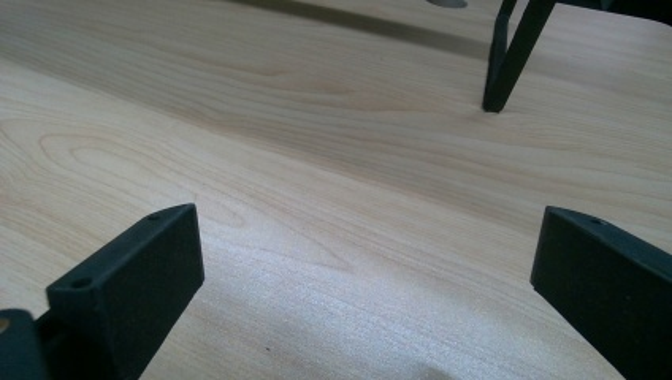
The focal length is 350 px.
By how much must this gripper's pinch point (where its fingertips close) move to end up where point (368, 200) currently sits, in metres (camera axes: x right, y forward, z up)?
(0.015, 0.134, -0.001)

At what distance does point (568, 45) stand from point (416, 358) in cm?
51.2

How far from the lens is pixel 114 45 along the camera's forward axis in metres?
0.367

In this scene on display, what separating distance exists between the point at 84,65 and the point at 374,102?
0.284 meters

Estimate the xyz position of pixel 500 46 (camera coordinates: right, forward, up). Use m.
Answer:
(0.208, 0.434, 0.181)

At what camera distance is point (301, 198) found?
0.241 metres

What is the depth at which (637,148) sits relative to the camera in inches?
12.70

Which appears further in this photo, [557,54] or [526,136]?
[557,54]

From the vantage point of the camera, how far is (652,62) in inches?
18.41

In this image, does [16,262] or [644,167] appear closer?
[16,262]

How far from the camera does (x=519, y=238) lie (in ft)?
0.767

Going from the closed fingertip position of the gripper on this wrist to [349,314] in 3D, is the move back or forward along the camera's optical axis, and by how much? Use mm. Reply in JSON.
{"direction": "forward", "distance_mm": 74}

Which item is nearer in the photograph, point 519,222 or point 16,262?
point 16,262

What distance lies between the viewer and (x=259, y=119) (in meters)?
0.300

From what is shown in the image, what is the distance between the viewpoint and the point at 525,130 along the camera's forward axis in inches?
12.94

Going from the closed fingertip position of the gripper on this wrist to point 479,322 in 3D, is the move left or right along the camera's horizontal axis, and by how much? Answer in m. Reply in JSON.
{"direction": "right", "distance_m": 0.071}

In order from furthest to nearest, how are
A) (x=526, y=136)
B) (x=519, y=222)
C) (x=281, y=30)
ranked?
(x=281, y=30) → (x=526, y=136) → (x=519, y=222)

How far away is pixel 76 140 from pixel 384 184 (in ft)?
0.772

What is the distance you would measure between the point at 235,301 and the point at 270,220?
5.8cm

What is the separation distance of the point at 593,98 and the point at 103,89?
504 millimetres

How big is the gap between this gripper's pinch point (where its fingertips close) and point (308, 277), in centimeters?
10.1

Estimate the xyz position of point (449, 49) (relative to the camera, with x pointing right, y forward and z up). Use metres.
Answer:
(0.145, 0.439, 0.179)

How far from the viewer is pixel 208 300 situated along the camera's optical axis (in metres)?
0.184

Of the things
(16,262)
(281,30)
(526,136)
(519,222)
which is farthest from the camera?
(281,30)

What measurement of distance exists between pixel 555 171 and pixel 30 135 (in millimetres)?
417

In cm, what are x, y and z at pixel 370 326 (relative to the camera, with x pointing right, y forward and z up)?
(1.8, 18.3, -7.3)

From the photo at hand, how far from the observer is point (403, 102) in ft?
1.125
